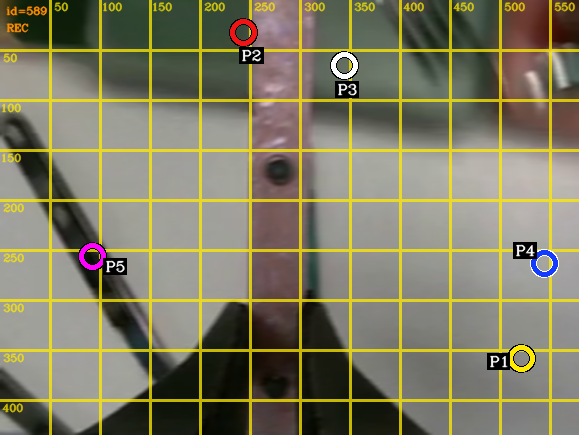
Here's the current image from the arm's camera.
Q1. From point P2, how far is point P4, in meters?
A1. Around 0.160m.

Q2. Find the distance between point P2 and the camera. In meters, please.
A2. Around 0.300m.

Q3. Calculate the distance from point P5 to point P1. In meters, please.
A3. Around 0.191m.

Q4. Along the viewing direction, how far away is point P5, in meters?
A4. Around 0.310m.

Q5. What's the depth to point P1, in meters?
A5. Around 0.276m.

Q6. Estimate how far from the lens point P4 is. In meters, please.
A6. Around 0.274m.

